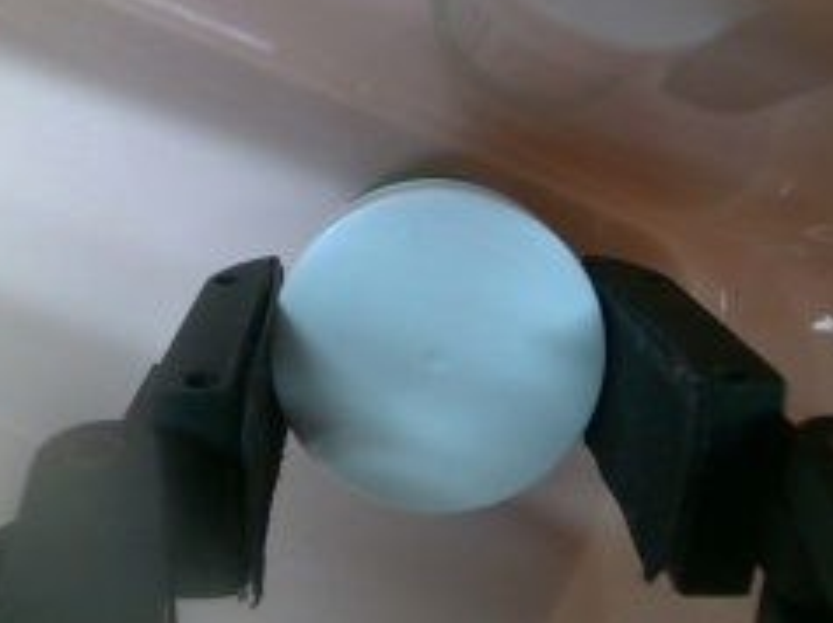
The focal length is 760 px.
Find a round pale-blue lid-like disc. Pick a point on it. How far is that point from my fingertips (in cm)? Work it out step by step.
Where the fingertips would meet: pixel (422, 316), depth ~ 11.2 cm
Round pale-blue lid-like disc: pixel (439, 341), depth ~ 8.8 cm
Ahead = object depth - fingertip depth = 8.8 - 11.2 = -2.4 cm
Right of the fingertips ~ 0.0 cm
Down from the fingertips ~ 0.1 cm
Total distance = sqrt(ahead**2 + right**2 + down**2) = sqrt((-2.4)**2 + 0.0**2 + 0.1**2) = 2.4 cm
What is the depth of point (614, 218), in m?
0.147
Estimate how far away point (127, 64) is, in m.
0.147
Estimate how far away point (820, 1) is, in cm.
14.0
